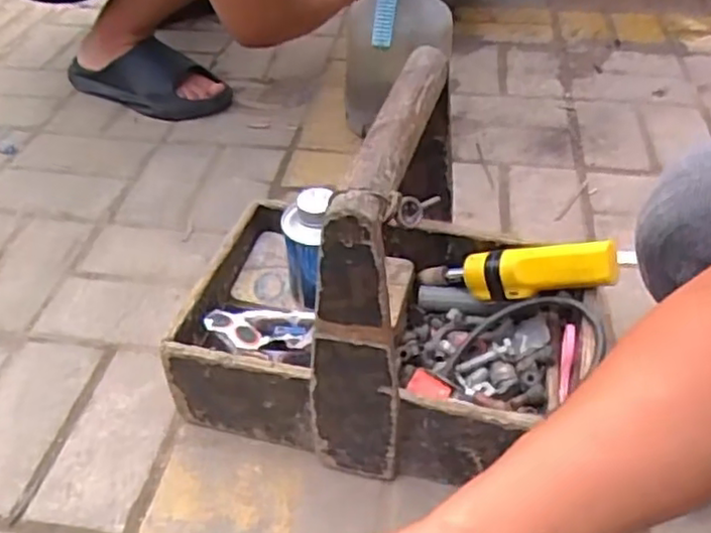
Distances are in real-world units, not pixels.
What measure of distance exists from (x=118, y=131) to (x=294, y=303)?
511mm

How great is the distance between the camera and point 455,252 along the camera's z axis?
690 mm

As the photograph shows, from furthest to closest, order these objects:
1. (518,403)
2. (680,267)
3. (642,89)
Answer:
(642,89) > (518,403) > (680,267)

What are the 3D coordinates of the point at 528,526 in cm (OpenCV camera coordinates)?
(8.3, 12.5, 33.1)

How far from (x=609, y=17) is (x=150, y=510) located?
117.5 centimetres

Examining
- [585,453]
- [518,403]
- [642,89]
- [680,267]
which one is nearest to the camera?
[585,453]

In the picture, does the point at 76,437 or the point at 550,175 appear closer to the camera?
the point at 76,437

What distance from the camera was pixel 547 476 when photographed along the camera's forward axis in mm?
333

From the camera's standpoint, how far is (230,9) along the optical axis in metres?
0.912

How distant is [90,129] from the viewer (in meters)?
1.007

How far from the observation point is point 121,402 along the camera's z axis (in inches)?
25.41

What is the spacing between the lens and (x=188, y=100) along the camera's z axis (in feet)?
3.378

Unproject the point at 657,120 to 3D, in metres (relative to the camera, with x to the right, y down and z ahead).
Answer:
(0.448, -0.217, 1.022)

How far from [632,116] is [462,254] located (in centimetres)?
50.5

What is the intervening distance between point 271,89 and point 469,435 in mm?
724

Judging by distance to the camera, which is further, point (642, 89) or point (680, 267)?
point (642, 89)

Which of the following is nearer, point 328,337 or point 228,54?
point 328,337

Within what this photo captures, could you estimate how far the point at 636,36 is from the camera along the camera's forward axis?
4.021 ft

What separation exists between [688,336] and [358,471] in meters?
0.336

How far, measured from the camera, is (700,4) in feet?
4.319

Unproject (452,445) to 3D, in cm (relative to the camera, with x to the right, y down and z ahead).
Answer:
(7.7, 14.2, 54.6)

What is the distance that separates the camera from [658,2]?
133.1cm

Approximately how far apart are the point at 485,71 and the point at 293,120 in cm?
34.2
